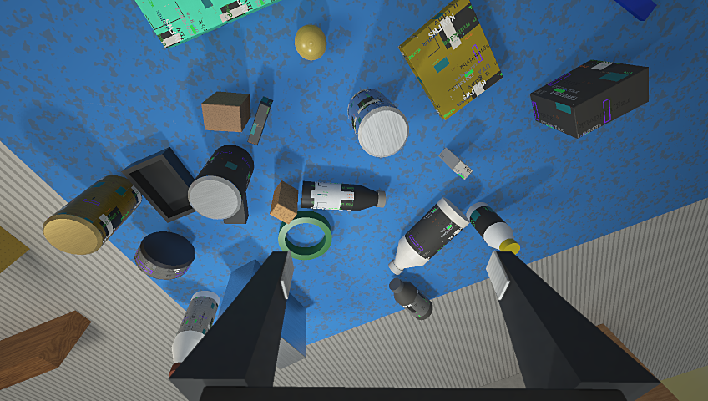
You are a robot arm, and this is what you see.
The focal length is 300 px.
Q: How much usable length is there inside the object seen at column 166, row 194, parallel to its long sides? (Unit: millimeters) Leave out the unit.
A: 89
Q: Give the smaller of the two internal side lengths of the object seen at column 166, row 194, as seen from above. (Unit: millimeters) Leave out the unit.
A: 55
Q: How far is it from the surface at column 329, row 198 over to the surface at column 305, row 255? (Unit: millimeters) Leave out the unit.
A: 147
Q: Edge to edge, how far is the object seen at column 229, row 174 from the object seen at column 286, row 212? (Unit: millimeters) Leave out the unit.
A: 47
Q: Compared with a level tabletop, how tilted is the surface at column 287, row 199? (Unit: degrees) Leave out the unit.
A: 90
